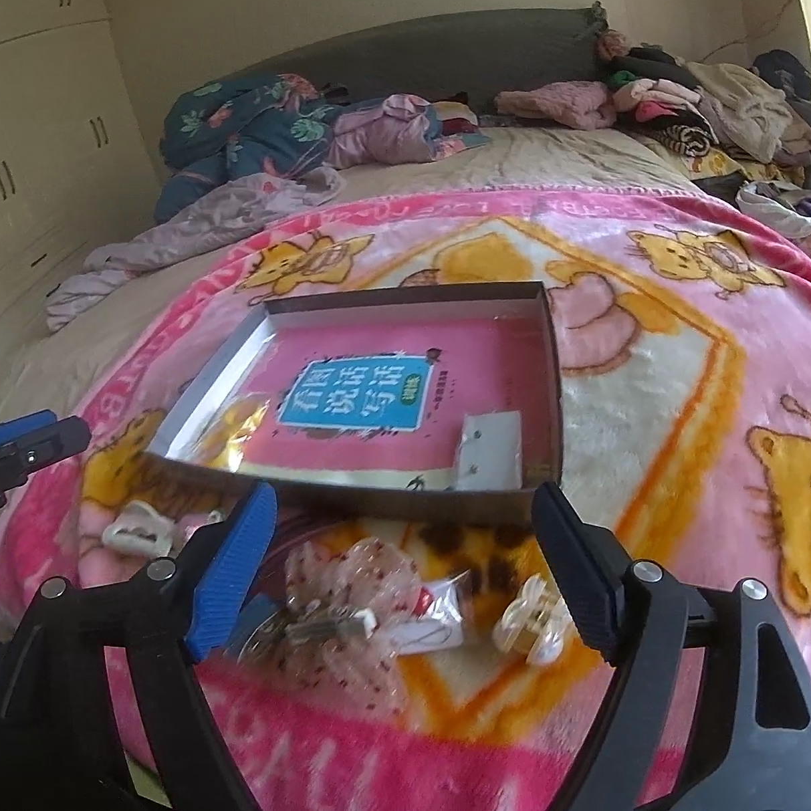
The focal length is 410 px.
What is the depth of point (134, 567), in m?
0.245
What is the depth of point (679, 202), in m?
0.554
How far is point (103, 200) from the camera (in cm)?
190.5
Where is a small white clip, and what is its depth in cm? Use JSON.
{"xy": [531, 618], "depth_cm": 16.8}
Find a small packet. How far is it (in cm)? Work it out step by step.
Location: (491, 448)
Opposite edges: (456, 451), (521, 451)
Size in the image = 521 - 456 = 65 px
True size ≈ 4.2 cm
Distance from the camera = focal length * true size / size in the image = 410 * 4.2 / 65 = 26.5 cm
